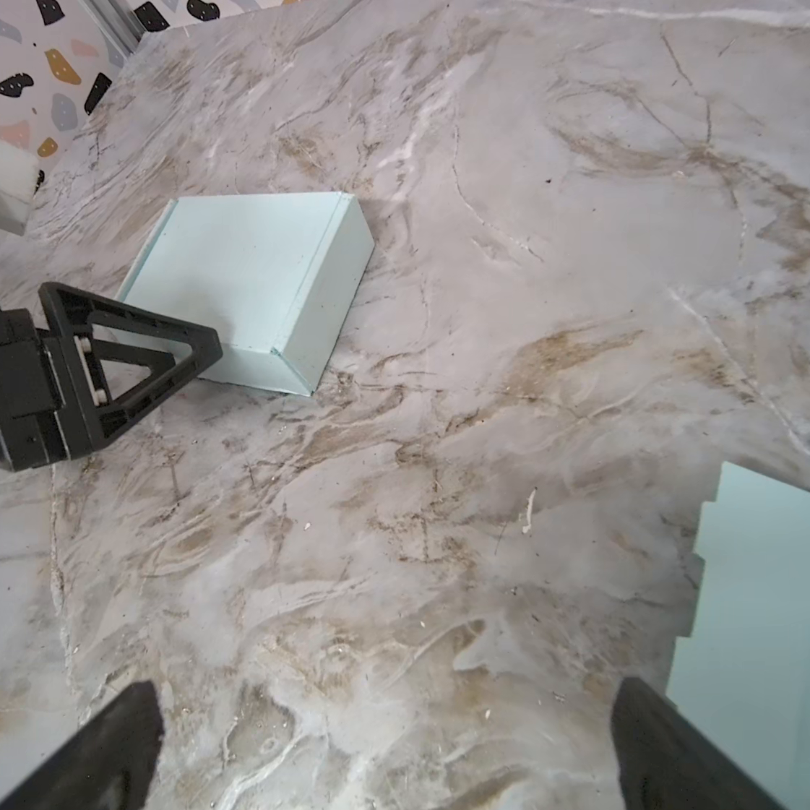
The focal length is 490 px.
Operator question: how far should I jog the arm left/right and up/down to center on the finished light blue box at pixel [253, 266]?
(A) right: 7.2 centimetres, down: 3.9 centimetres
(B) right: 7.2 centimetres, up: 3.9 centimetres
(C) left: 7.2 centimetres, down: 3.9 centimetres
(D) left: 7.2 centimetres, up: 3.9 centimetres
(D)
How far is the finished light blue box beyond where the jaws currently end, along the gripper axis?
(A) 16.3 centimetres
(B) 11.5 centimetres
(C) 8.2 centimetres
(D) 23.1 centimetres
(D)
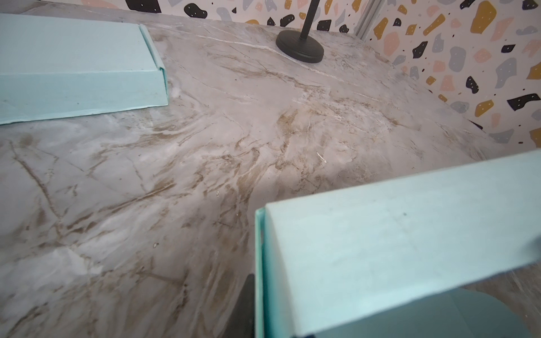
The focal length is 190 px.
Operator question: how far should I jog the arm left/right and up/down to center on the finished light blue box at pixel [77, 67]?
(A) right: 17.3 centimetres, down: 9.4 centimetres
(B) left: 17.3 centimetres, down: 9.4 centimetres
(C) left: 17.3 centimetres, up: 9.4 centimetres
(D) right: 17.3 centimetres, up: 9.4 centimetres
(C)
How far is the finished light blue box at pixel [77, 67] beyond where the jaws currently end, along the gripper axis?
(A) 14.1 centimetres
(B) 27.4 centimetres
(A)
